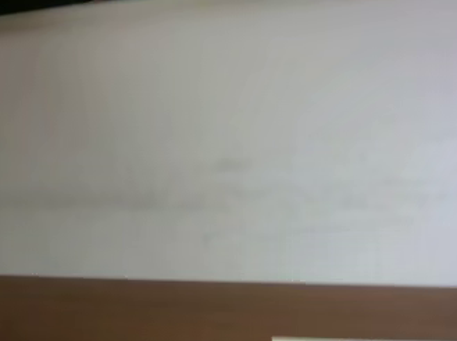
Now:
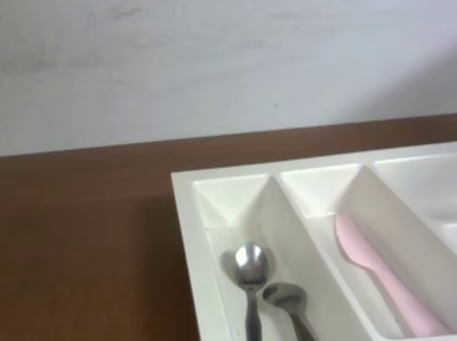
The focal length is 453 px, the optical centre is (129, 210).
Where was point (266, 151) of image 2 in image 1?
[367, 311]
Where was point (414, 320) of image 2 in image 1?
out of view
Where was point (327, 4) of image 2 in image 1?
[438, 173]
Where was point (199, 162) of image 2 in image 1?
[296, 315]
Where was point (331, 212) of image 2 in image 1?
out of view
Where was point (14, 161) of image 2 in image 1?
[113, 285]
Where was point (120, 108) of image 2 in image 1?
[219, 248]
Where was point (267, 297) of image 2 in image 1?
out of view
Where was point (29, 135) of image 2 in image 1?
[130, 261]
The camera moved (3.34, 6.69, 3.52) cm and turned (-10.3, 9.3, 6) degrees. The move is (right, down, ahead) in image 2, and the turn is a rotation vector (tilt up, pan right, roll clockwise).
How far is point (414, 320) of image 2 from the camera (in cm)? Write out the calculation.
Match in image 1: out of view, so can't triangulate
Estimated depth ≈ 30.3 cm
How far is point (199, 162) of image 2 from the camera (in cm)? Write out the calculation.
Match in image 1: (296, 315)
Lens distortion: small
Corrected for the turn = (296, 315) rotated by (10.3, -9.3, -6) degrees = (219, 216)
Parallax in y = 216 - 162 = 54 px
Pixels from centre = 216 - 210 = 6 px
Depth = (focal length · move down - pixels from centre · move ahead) / parallax = (453 · 6.69 - 6 · 3.52) / 54 = (3030.57 - 21.12) / 54 = 3009.45 / 54 = 55.7 cm
